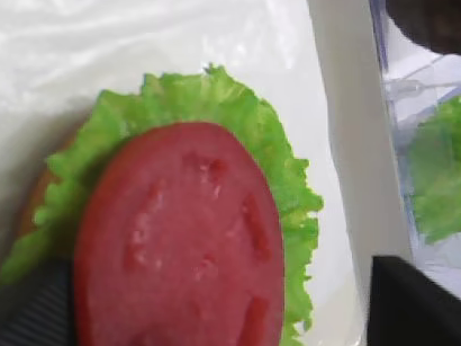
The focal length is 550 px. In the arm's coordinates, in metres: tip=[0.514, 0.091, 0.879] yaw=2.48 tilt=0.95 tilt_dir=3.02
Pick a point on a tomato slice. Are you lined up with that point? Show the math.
Tomato slice: pixel (179, 278)
Where the gripper would land, going straight down: (156, 287)
Error right in the image ≈ 0.008 m
Error up in the image ≈ 0.001 m
Image right, in the arm's axes = (cos(yaw), sin(yaw)) = (cos(2.48), sin(2.48)) = (-0.789, 0.614)
Image up, in the arm's axes = (-sin(yaw), cos(yaw)) = (-0.614, -0.789)
Move = error right · image right + error up · image up = 0.008 · (-0.789, 0.614) + 0.001 · (-0.614, -0.789) = (-0.007, 0.004) m
New position = tip + move = (0.514, 0.091) + (-0.007, 0.004) = (0.507, 0.095) m
Length of the move = √((-0.007)² + 0.004²) = 0.008 m
Lined up (within 0.02 m)? 0.008 < 0.02, so yes
